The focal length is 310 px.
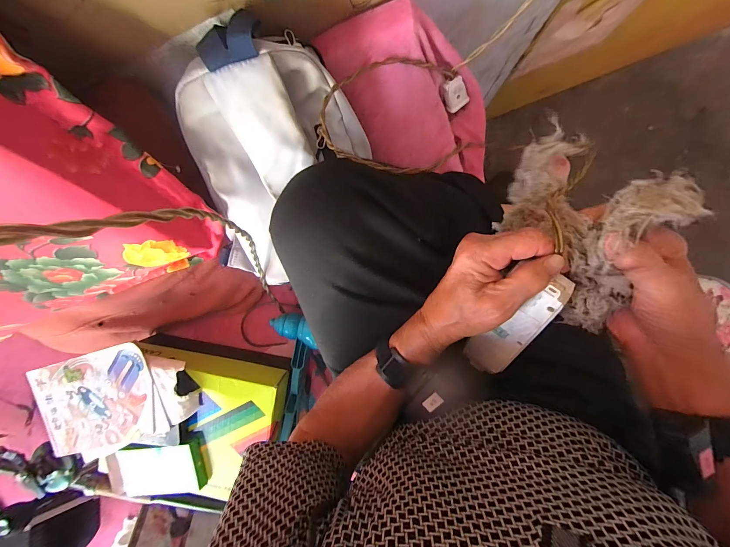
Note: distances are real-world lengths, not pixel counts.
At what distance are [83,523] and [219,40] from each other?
923 millimetres

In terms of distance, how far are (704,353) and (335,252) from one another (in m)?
0.322

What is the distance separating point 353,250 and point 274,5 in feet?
0.831

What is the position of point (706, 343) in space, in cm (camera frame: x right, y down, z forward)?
(27.5, 5.6, 25.0)

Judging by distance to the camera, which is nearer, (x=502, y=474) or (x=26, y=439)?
(x=502, y=474)

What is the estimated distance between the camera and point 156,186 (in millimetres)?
341

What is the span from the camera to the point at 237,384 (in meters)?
0.459

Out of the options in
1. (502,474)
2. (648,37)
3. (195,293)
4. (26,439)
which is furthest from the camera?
(648,37)

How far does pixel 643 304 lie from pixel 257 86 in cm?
40.4

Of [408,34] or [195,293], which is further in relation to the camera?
[195,293]

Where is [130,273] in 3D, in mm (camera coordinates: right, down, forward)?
(-308, 0, 408)

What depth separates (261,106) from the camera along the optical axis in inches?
12.63

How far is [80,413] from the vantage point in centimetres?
46.1

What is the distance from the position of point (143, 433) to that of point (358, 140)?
0.512 m

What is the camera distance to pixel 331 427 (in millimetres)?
352

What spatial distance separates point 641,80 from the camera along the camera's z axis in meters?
1.029

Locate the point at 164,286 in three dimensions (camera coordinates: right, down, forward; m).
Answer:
(-0.310, 0.020, 0.481)

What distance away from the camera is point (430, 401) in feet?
1.061

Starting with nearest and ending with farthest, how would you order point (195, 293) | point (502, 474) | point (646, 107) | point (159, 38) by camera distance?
point (502, 474) → point (159, 38) → point (195, 293) → point (646, 107)

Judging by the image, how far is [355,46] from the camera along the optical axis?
366 mm

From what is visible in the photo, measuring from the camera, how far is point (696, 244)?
3.852ft

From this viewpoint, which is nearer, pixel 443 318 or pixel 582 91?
pixel 443 318

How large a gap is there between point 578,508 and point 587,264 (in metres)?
0.184
